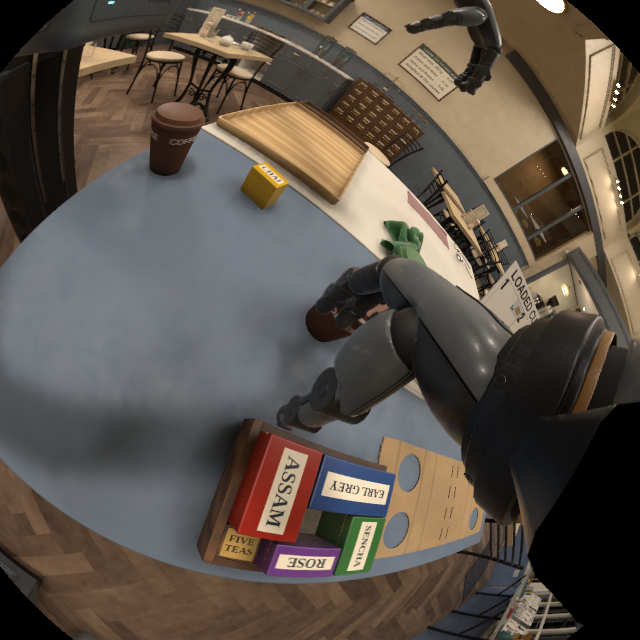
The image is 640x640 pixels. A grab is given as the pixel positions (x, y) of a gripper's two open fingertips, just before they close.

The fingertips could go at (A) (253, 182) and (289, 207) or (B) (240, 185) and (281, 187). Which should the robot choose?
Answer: B

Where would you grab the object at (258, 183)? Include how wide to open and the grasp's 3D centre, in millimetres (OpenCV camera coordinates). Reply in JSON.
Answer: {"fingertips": [[244, 173], [277, 204]], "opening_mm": 84, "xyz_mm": [-98, -218, 356]}

